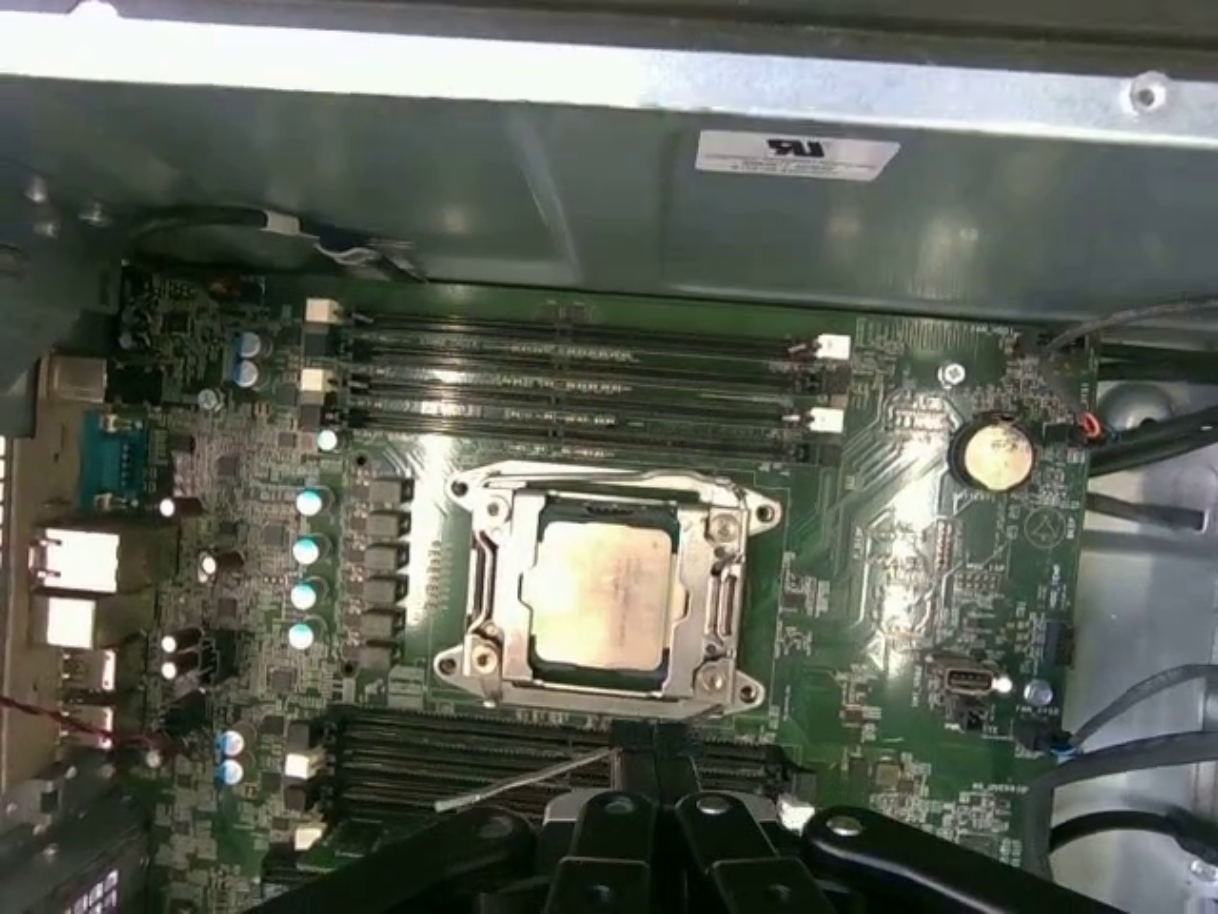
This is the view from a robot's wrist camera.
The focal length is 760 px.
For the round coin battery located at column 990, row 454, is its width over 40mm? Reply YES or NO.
NO.

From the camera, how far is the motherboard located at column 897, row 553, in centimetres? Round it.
23

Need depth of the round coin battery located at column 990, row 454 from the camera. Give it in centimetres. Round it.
22

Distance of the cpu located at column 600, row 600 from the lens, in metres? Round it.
0.23

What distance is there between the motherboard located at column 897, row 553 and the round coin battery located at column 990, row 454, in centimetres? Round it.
4

